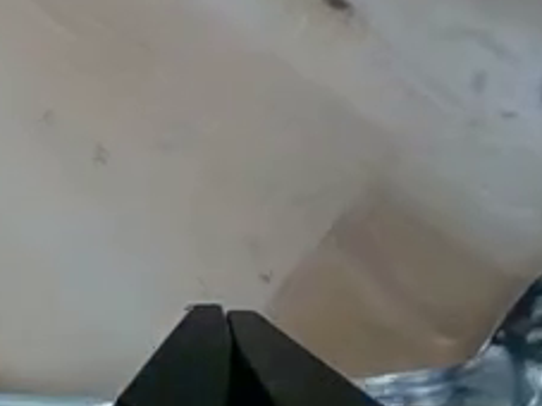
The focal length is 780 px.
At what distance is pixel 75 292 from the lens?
0.136m

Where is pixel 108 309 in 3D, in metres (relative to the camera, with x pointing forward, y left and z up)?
(0.135, 0.029, -0.019)

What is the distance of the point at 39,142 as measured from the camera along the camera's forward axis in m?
0.142

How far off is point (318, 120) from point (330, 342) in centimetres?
3.7

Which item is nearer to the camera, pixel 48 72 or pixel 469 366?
pixel 469 366

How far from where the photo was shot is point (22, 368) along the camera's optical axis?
136 millimetres

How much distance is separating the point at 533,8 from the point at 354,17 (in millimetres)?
27

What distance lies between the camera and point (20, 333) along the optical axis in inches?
5.41

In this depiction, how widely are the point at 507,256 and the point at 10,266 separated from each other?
0.085m

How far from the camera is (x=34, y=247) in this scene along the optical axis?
0.139 metres

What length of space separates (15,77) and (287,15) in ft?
0.174

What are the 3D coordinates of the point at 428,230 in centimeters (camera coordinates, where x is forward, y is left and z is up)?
(12.7, -2.4, -0.4)

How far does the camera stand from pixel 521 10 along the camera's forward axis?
0.424 feet

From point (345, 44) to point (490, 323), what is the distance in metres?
0.051

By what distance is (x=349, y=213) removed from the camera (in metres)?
0.130

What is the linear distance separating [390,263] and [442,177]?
16 mm

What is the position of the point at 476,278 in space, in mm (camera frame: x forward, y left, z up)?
(125, -31, -12)

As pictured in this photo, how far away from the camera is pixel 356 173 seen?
0.130 meters

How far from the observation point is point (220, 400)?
0.075 m
